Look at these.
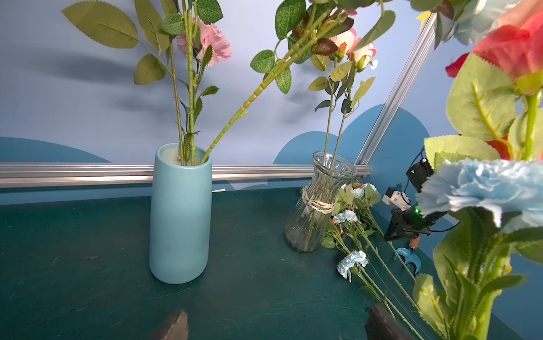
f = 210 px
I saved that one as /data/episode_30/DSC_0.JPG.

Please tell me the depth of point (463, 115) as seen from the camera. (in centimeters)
15.7
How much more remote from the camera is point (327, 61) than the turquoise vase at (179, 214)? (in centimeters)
17.4
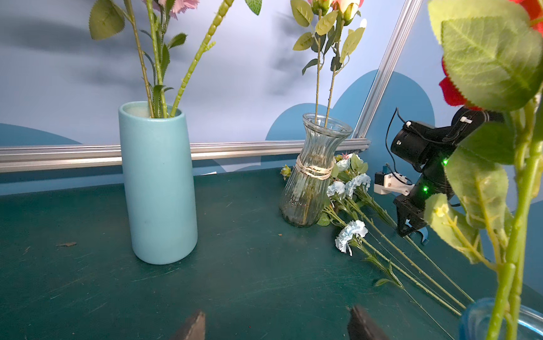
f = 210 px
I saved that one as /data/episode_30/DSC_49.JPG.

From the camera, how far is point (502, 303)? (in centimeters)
10.4
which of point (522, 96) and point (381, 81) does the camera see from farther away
point (381, 81)
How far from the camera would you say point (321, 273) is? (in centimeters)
36.4
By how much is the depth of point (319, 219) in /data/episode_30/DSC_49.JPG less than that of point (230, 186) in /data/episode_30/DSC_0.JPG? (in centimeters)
13.9
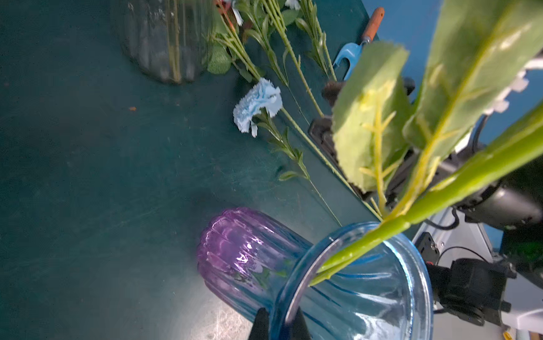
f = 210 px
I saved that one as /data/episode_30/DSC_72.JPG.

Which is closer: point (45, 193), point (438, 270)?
point (45, 193)
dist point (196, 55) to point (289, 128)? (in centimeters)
16.1
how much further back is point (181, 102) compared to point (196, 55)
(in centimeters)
4.7
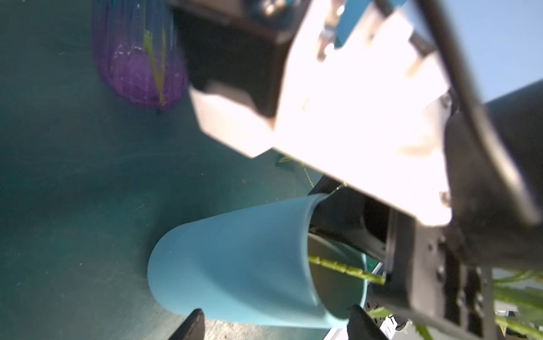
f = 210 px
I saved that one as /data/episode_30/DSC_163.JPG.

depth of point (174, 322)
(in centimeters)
24.4
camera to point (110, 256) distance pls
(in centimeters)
23.3
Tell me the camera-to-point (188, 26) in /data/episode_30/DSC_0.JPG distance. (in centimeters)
27.2
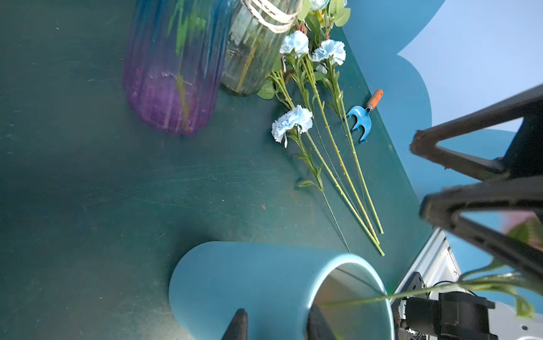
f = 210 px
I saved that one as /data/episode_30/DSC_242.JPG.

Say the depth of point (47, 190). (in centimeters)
21.4
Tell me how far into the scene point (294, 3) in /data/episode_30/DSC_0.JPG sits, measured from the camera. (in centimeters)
18.1
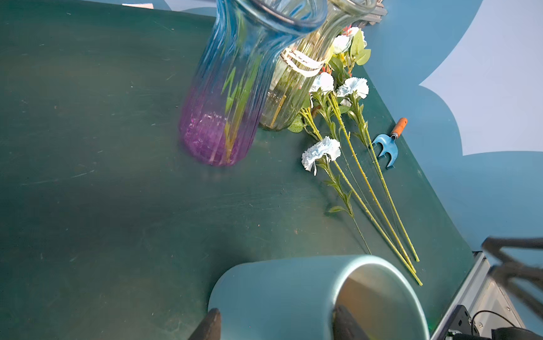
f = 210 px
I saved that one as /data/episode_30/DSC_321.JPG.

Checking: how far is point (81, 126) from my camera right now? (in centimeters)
27.1
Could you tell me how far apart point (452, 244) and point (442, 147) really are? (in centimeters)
23.5
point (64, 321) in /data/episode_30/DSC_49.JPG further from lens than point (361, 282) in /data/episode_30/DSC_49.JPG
no
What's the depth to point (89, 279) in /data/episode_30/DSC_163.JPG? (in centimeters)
21.9
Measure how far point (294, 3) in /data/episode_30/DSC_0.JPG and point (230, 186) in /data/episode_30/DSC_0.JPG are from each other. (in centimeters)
48.5
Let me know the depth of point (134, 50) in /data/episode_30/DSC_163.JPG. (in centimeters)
22.7
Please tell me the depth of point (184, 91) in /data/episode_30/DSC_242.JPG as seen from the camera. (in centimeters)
23.0
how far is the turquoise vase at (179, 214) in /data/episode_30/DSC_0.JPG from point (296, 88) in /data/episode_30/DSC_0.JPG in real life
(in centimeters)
41.5
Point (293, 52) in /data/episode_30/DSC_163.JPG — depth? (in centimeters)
4.9
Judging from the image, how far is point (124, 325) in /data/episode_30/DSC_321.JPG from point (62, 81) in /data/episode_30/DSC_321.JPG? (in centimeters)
28.6
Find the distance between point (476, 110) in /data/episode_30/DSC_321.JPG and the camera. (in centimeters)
49.6
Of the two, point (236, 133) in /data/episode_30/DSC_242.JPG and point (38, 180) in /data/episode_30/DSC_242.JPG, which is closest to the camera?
point (38, 180) in /data/episode_30/DSC_242.JPG
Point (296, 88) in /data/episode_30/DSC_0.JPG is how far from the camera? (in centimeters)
55.8
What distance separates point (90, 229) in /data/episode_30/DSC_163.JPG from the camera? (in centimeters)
23.1
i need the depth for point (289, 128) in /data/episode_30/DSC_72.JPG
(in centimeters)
34.2
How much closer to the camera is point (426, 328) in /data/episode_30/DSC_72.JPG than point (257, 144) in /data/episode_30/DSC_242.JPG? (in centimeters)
22.6
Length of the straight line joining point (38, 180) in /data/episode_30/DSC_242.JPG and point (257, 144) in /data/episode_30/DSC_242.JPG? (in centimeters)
25.2
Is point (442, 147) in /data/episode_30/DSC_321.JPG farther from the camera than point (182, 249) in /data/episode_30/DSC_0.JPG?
yes
